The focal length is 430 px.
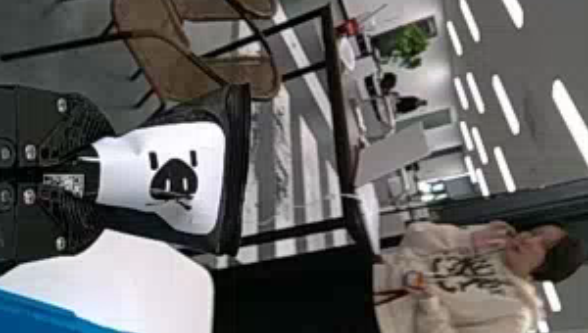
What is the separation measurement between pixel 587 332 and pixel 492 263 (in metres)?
1.008

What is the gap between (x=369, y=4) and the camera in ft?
31.384

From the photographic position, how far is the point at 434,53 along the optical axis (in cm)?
910.9

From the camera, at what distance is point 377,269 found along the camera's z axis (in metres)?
1.488

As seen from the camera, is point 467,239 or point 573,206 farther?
point 573,206

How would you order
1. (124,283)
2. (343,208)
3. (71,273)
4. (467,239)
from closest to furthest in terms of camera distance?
1. (71,273)
2. (124,283)
3. (343,208)
4. (467,239)

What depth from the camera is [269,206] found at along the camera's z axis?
10.610ft

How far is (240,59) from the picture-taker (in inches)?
66.59

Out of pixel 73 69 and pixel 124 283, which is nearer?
pixel 124 283

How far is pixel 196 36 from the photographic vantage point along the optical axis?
2824mm

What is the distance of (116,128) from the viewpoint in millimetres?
1784

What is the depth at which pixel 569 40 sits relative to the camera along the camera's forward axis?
175.74 inches

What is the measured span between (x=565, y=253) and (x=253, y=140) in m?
2.291

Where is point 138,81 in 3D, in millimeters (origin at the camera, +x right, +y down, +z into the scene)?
(-770, -421, 2027)

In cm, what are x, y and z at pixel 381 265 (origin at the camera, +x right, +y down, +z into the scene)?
(29.5, 34.3, 149.5)

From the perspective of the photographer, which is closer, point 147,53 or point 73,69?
point 147,53

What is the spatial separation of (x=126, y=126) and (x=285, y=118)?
2.532 meters

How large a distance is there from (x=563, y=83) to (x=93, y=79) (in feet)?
15.912

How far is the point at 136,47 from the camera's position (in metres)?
1.363

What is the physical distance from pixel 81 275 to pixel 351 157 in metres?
1.082

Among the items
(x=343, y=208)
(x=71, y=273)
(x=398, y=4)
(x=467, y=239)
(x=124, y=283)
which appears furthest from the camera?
(x=398, y=4)

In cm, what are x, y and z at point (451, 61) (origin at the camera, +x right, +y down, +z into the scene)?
(316.9, -213.0, 904.1)

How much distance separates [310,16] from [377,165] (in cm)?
99.4
